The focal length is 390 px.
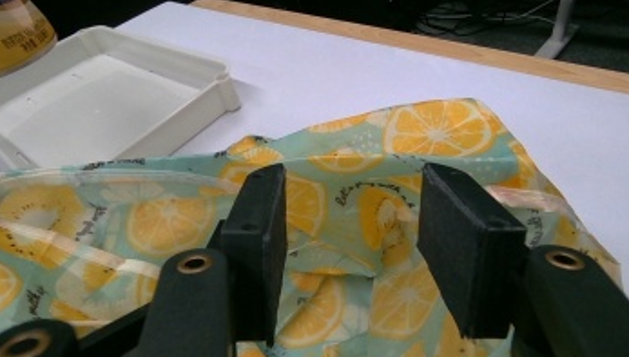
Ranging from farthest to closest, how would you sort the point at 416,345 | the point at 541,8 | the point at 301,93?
the point at 541,8, the point at 301,93, the point at 416,345

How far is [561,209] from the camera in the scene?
12.1 centimetres

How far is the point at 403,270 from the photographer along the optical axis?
193mm

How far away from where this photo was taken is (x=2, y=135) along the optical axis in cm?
44.9

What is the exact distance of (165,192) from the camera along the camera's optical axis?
18.6 cm

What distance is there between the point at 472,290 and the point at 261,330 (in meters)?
0.040

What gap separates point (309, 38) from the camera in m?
0.484

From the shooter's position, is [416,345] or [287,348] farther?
[287,348]

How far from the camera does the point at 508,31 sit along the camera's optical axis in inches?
63.69

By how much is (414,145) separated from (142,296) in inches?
5.69

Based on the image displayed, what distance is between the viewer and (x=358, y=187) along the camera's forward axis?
0.168 m

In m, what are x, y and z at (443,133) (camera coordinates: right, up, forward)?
(0.056, 0.020, 0.169)

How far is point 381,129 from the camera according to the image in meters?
0.179

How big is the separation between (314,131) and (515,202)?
3.72 inches

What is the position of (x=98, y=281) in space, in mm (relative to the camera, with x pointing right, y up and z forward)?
(-102, -49, 187)

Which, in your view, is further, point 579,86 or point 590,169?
point 579,86

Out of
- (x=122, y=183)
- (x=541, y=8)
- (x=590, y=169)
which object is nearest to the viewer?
(x=122, y=183)

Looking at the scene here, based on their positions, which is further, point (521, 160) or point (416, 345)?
point (416, 345)

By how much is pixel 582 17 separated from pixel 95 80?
1.872 m

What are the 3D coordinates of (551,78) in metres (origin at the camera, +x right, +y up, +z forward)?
(0.227, 0.095, 0.368)

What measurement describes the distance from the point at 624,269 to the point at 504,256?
21.3 centimetres

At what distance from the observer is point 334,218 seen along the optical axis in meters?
0.179

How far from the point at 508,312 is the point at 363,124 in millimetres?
122
